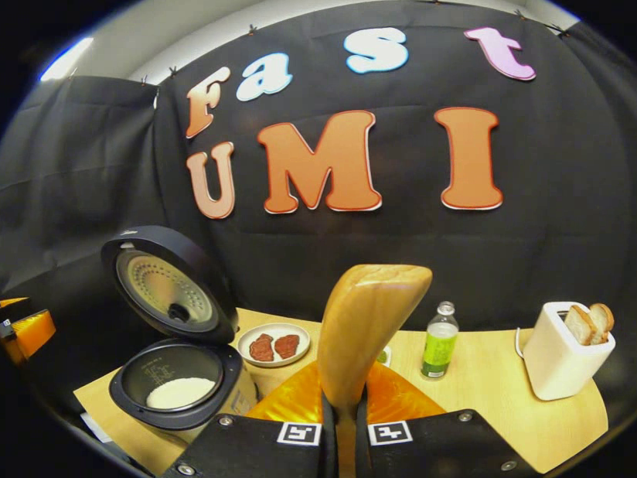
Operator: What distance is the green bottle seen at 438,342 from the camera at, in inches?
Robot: Approx. 14.2 inches.
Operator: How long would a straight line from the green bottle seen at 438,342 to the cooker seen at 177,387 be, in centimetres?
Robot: Approx. 50.1 centimetres.
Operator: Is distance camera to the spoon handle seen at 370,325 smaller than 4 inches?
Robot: Yep.
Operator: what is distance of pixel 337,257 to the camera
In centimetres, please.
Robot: Approx. 69.1 centimetres.
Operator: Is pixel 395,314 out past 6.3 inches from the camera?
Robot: Nope.
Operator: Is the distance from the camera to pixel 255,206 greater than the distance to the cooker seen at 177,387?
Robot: Yep.
